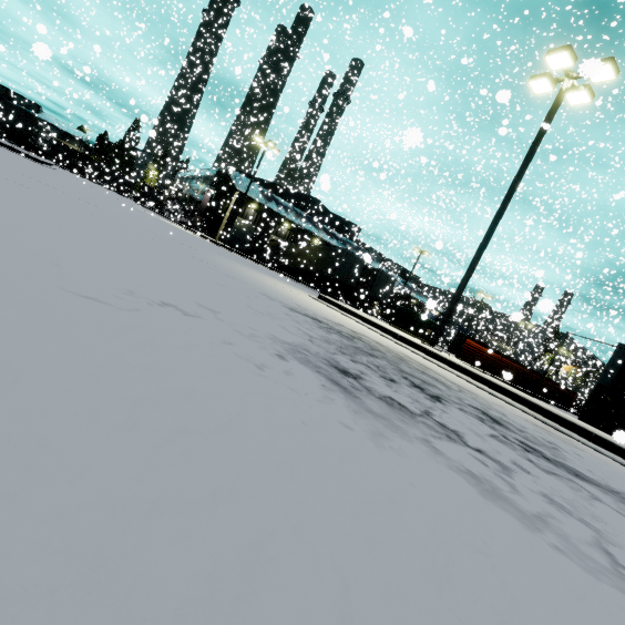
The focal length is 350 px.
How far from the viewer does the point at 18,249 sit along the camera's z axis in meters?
1.90

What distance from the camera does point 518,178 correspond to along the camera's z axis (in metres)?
12.2

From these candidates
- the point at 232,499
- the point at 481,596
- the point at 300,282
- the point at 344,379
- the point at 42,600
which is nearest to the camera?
the point at 42,600

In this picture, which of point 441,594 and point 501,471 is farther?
point 501,471

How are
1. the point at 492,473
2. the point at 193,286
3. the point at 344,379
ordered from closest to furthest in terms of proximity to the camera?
the point at 492,473, the point at 344,379, the point at 193,286

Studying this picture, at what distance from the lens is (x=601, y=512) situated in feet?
7.46

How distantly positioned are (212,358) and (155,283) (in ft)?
4.51

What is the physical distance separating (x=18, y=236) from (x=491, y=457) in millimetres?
3340

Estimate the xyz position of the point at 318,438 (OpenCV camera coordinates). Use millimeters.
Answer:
(20, 482, 1350)

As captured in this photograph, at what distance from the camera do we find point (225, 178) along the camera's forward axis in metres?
39.5

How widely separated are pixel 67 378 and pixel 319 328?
13.0 feet

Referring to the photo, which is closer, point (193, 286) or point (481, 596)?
point (481, 596)

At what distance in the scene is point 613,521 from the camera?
2.18 m

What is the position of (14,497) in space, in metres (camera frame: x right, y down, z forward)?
(-0.49, 0.31, 0.56)

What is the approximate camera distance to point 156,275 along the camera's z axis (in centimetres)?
311

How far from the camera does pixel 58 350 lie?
108 centimetres

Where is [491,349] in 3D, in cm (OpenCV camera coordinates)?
(728, 154, 1478)

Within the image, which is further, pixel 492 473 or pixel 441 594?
pixel 492 473

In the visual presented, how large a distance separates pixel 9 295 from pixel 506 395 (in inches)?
344

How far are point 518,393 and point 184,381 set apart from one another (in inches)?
324

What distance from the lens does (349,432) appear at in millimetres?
1563

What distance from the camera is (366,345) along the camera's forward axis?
567 centimetres

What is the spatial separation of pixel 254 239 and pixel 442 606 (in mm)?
44559
